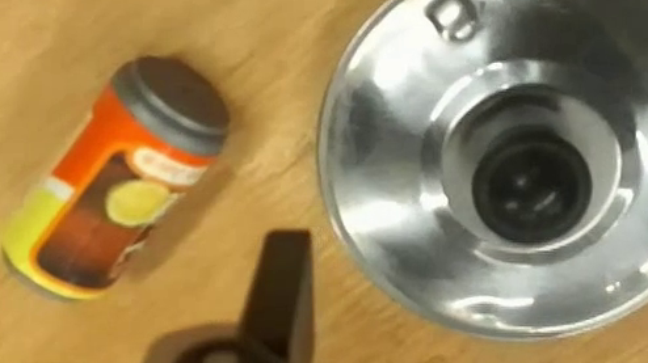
[INFO] the small orange can estimated length (centimeters): 5.8
[INFO] the small orange can grip opening (centimeters): 2.4
[INFO] Distance (the small orange can at <147, 144>, the lid at <533, 115>) (centimeters): 8.0
